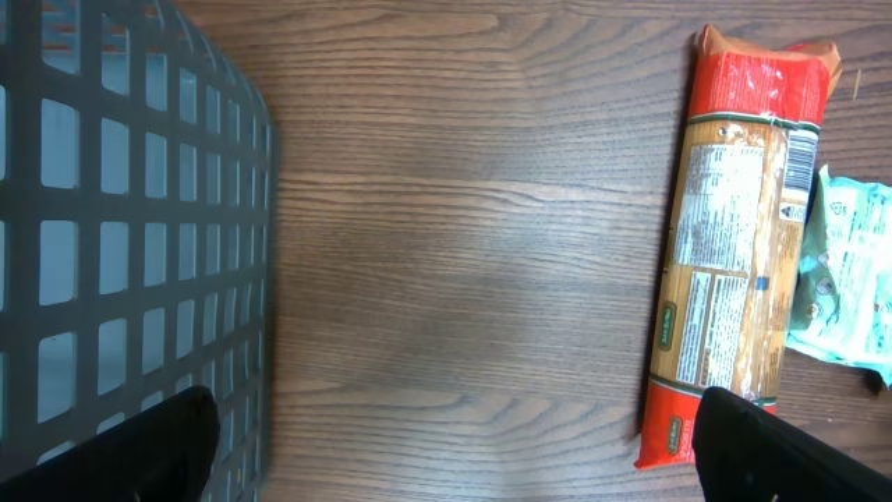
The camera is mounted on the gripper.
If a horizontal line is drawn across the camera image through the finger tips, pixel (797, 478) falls below it.
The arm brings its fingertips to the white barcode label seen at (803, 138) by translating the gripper 22.9 centimetres right, 1.1 centimetres up and 22.1 centimetres forward.
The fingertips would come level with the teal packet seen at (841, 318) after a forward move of 17.3 centimetres.
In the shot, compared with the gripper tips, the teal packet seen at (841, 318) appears higher.
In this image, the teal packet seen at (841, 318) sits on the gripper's right.
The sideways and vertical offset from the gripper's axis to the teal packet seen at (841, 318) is 25.6 centimetres right and 9.5 centimetres down.
